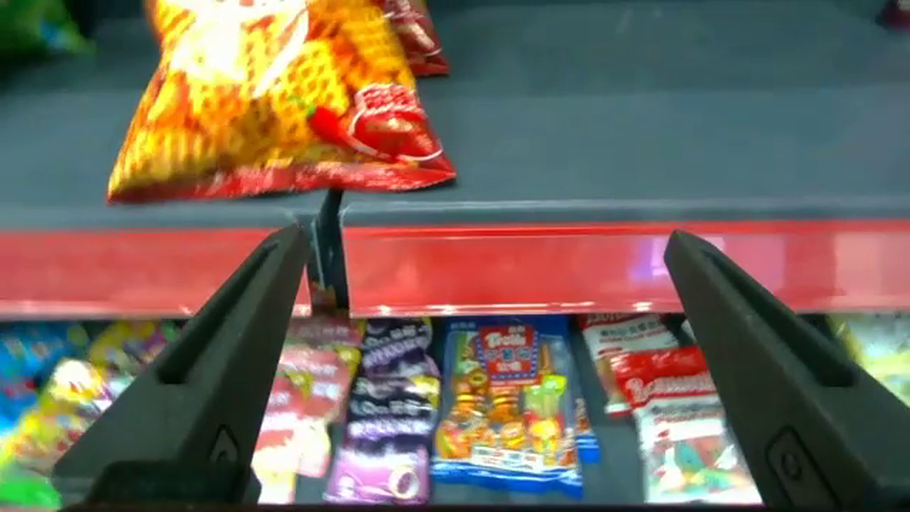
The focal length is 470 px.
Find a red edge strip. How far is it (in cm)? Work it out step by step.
Position in the image: (516, 268)
Endpoints: (626, 222), (627, 310)
Size in the image = √((627 - 626)² + (310 - 222)²) = 88 px
Physical size ≈ 3.6 cm
Distance from the camera = focal length · physical size / size in the image = 470 · 3.6 / 88 = 19.2 cm
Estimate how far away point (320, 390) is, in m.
0.485
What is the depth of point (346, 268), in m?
0.192
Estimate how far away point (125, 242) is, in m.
0.191
